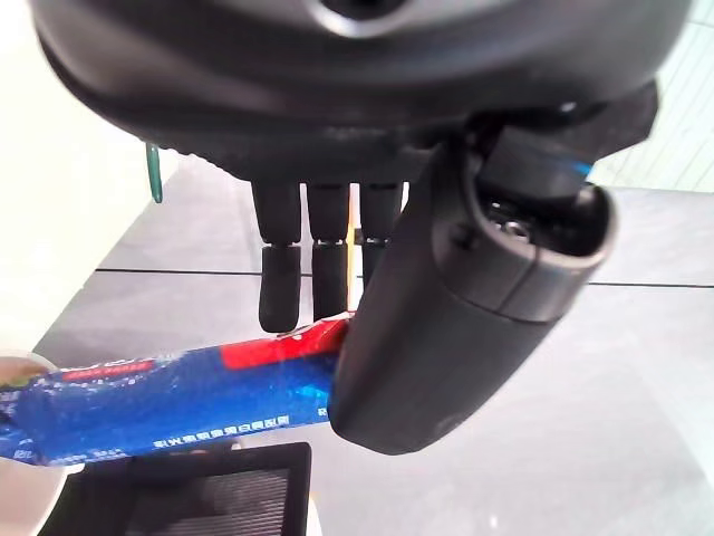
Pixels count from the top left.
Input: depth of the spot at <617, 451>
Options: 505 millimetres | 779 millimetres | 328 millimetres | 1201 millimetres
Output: 779 millimetres
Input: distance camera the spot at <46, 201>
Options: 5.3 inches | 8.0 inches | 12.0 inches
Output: 12.0 inches
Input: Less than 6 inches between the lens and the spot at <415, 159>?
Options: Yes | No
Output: Yes
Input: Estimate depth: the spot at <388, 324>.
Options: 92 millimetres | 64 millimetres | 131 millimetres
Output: 64 millimetres
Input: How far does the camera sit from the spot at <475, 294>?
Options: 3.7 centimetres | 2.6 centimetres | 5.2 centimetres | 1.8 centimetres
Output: 5.2 centimetres
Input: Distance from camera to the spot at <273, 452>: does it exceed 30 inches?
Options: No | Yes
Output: No
